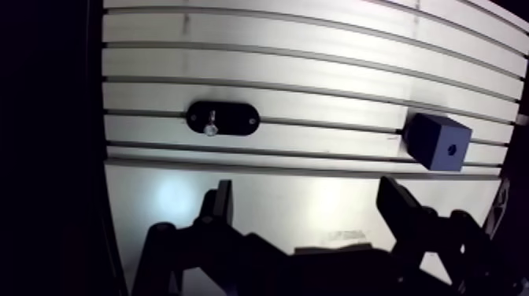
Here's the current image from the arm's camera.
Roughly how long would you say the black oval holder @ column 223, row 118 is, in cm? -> 10.5 cm
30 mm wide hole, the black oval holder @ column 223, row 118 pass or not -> nope
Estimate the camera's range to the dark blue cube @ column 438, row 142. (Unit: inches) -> 15.5 in
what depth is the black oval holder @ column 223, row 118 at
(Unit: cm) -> 41.9 cm
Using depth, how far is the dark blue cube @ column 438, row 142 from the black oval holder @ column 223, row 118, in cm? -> 32.3 cm
